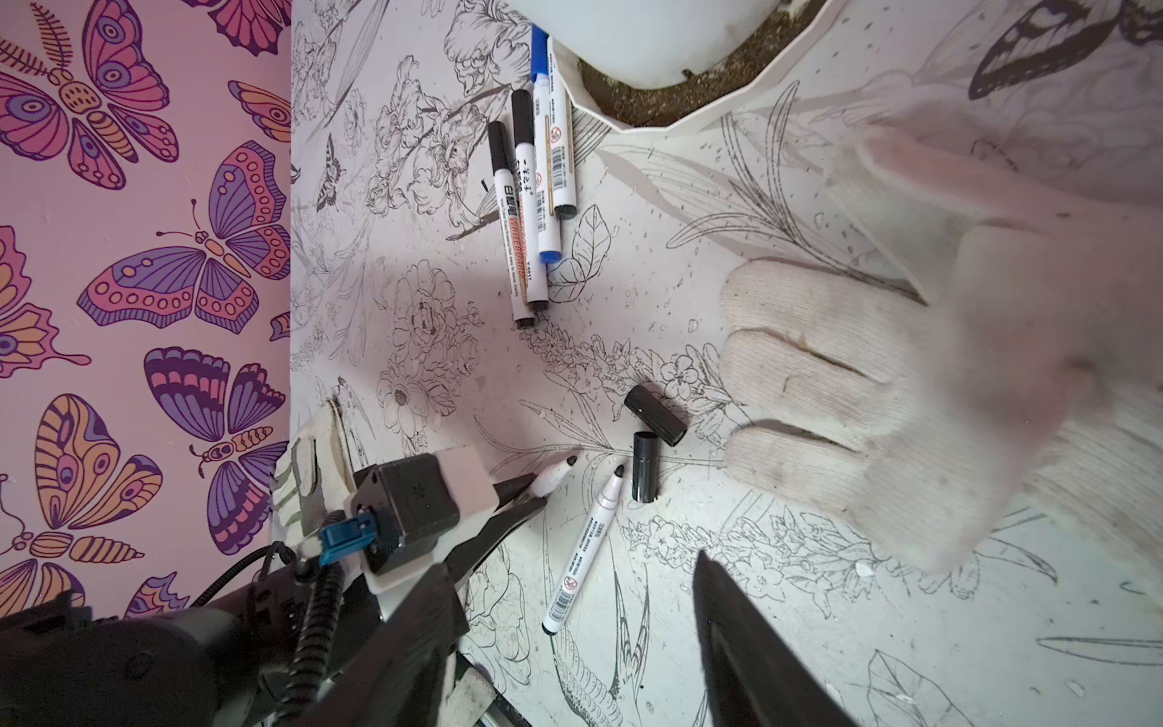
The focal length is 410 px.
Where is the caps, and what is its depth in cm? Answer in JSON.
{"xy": [655, 415], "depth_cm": 21.4}
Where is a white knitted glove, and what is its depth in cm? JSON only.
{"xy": [913, 391], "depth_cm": 14.6}
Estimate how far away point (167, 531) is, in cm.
59.4
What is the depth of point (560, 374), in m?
0.270
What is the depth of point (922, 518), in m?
0.133
